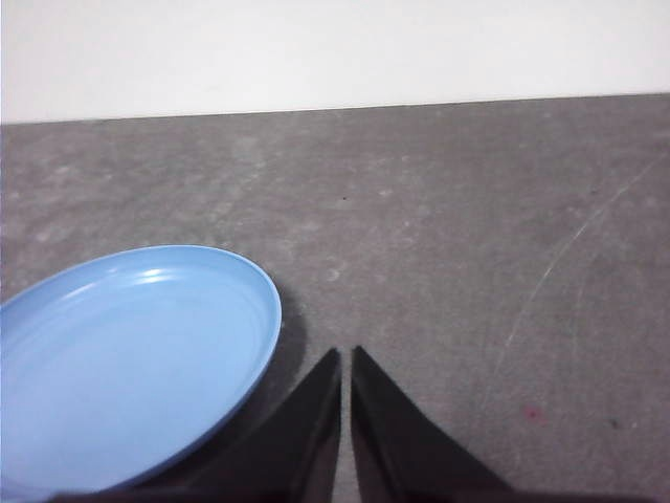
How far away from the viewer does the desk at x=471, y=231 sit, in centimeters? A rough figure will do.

39 cm

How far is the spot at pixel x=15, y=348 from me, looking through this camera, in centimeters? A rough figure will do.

31 cm

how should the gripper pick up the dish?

pinch it gently by the rim and keep it level

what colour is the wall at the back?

white

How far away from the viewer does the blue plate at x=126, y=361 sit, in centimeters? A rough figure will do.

29 cm

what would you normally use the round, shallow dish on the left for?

serving or holding food

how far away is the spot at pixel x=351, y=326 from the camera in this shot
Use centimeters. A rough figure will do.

31 cm

